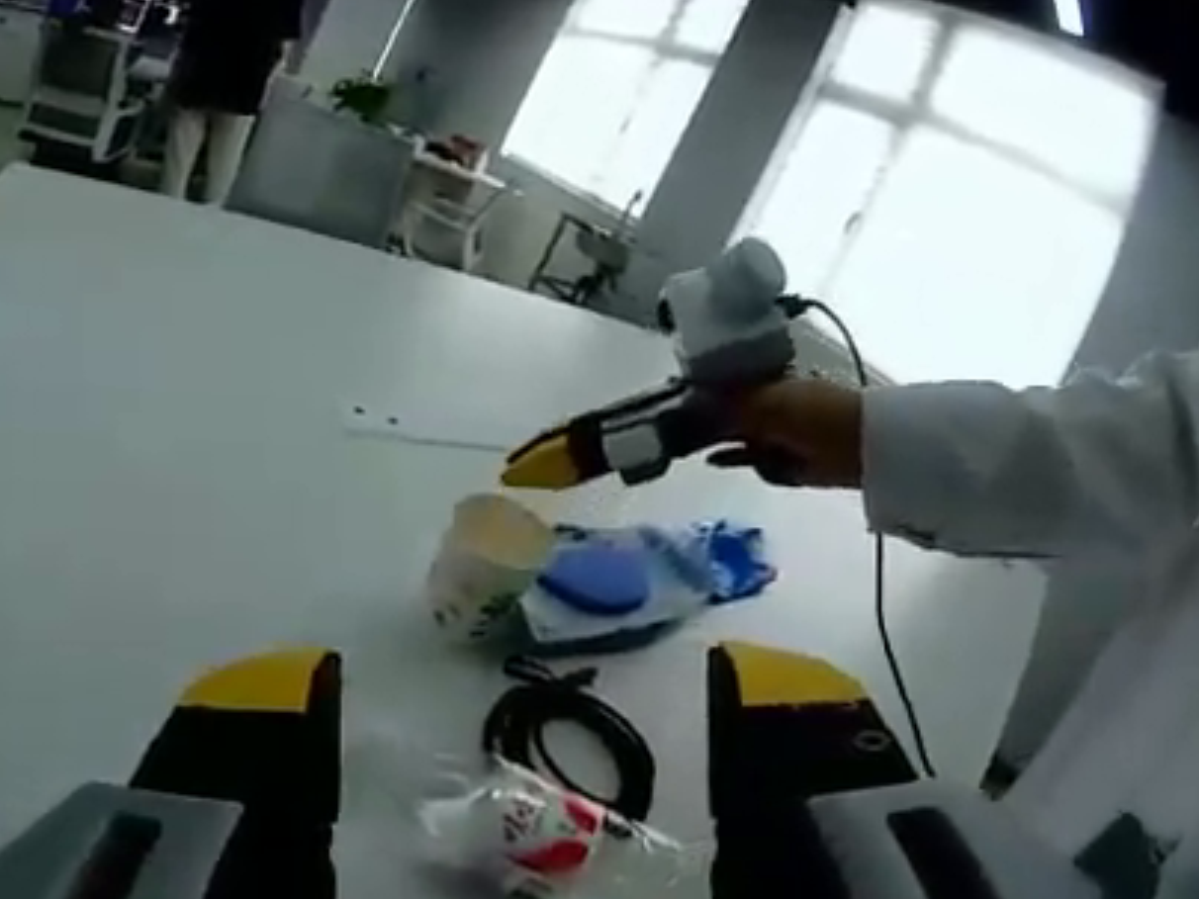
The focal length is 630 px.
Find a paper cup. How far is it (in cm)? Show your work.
Position in the image: (488, 520)
Edges: (439, 546), (524, 589)
Span in the image = sqrt((524 - 439)^2 + (589 - 546)^2) = 95 px
Physical span: about 5.3 cm
Depth = focal length * physical span / span in the image = 630 * 5.3 / 95 = 35.1 cm
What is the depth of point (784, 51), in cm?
279.0
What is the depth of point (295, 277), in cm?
80.3
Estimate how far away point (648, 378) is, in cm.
113.8
